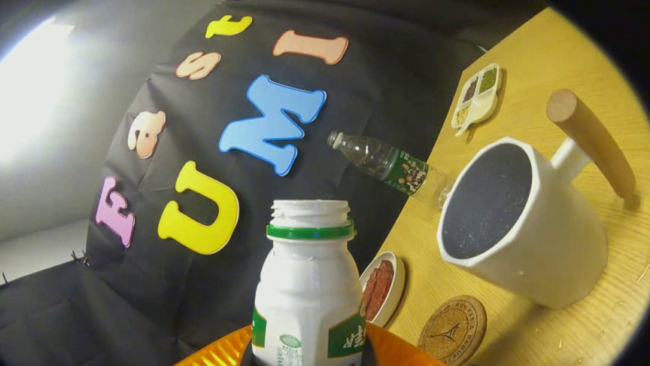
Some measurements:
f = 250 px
**Question:** Determine whether the white cup at column 520, row 221 or the surface at column 280, row 218 is closer to the camera. Answer in JSON.
**Answer:** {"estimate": "white cup at column 520, row 221"}

**Question:** camera to the surface at column 271, row 179 distance pls
(Unit: metres) Answer in JSON.
**Answer:** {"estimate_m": 0.786}

**Question:** How far do you reckon the cork coaster at column 453, row 330 is from the bottle at column 305, row 321, in metres? Answer in JSON.
**Answer:** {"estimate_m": 0.117}

**Question:** At what distance from the camera does the surface at column 378, row 288 appear, in metres? Answer in JSON.
**Answer:** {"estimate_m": 0.288}

**Question:** Camera-to-cork coaster at column 453, row 330 range, in metres? Answer in JSON.
**Answer:** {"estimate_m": 0.122}

**Question:** How far is the surface at column 214, row 359 to the white cup at column 520, row 221, in metres? Answer in JSON.
**Answer:** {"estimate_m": 0.134}

**Question:** Is it the bottle at column 305, row 321 or the surface at column 423, row 144 that's closer to the camera? Answer in JSON.
**Answer:** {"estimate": "bottle at column 305, row 321"}

**Question:** Is the surface at column 234, row 205 or is the surface at column 214, row 359 the farther one from the camera? Answer in JSON.
**Answer:** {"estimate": "surface at column 234, row 205"}

